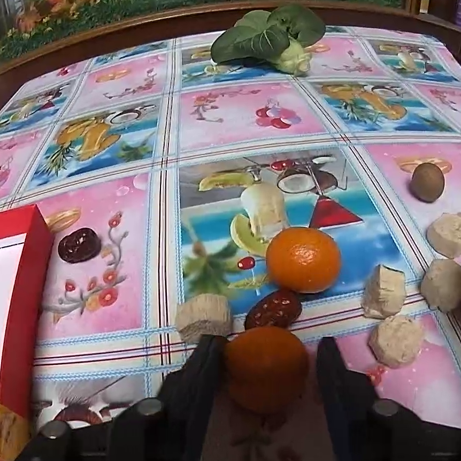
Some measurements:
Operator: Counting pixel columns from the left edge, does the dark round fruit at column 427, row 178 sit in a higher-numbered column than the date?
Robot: yes
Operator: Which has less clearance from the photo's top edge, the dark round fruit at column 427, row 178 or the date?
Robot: the dark round fruit
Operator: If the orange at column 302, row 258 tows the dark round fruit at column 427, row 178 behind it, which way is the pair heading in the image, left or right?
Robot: left
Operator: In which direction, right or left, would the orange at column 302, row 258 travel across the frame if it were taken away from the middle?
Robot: right
